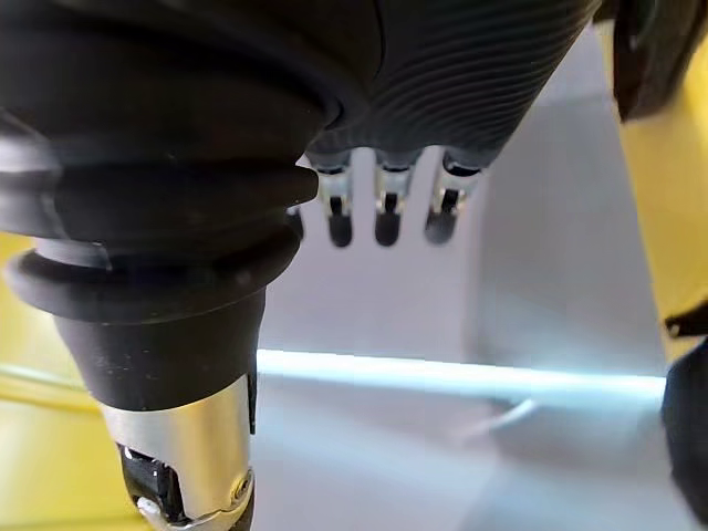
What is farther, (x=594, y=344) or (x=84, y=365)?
(x=594, y=344)

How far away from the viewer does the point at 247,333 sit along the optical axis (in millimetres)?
75

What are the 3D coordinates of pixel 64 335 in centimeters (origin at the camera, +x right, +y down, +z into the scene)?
(-5.2, 1.1, 6.1)

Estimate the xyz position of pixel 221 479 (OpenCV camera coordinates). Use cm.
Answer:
(-3.2, 5.2, 8.7)

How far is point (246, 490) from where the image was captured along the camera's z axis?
0.314ft

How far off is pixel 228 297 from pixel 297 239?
0.02m

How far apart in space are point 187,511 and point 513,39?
12.7 centimetres

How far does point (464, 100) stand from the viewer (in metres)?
0.07

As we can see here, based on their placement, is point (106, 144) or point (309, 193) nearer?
point (106, 144)

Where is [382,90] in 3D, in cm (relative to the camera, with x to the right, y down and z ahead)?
(0.8, -4.0, 7.1)

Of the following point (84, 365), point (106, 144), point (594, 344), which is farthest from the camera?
point (594, 344)

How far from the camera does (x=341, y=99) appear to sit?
0.211 ft

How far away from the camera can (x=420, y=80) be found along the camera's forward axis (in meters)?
0.07

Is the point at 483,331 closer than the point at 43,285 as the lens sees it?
No

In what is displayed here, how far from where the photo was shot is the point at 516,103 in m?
0.08

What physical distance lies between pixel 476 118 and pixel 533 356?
725 mm

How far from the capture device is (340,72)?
0.185 feet

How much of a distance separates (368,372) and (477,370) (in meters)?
0.24

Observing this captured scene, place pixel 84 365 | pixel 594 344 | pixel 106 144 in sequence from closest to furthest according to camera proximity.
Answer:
pixel 106 144
pixel 84 365
pixel 594 344

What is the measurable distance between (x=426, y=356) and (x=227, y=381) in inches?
28.92

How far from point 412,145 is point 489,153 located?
23mm

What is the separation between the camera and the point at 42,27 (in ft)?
0.11

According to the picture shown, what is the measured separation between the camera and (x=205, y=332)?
0.216 ft
